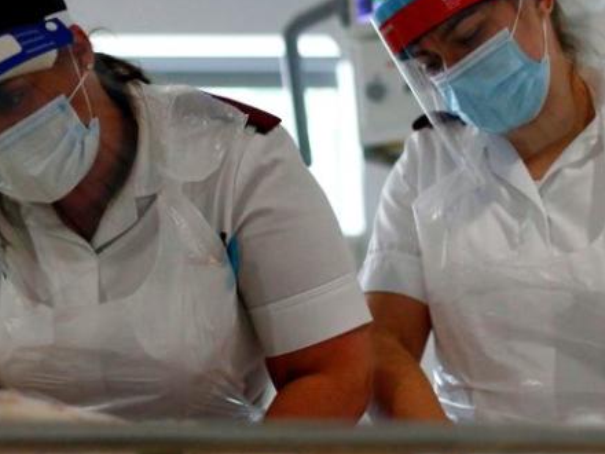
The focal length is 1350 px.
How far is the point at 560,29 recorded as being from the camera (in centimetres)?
202

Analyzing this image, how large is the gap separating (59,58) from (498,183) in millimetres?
668

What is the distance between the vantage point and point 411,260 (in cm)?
196

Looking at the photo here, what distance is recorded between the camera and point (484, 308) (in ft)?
6.21

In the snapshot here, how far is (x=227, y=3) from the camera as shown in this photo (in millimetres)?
3697

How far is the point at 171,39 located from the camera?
12.1 ft

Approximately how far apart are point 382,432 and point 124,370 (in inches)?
28.5

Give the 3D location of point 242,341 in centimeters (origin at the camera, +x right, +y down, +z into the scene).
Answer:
(-8, 15, 174)

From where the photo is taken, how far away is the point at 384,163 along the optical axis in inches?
117

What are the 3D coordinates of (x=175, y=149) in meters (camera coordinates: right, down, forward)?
(-0.16, -0.10, 1.75)

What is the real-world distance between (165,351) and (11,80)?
1.23ft

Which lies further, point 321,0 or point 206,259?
point 321,0

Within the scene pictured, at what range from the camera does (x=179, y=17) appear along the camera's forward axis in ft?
12.0

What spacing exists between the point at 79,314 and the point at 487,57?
649 mm

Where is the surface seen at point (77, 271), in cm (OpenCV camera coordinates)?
(-28, 6, 169)

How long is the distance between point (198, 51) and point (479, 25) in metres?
2.01

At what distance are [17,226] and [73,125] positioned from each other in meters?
0.18

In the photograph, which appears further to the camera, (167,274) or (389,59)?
(389,59)

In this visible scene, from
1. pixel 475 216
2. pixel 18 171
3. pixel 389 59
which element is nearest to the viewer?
pixel 18 171

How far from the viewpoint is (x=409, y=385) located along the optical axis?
5.93 ft

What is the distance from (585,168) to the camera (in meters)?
1.91

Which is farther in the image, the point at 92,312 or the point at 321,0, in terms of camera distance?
the point at 321,0

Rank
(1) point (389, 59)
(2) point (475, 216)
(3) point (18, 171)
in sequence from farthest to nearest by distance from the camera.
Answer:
(1) point (389, 59), (2) point (475, 216), (3) point (18, 171)
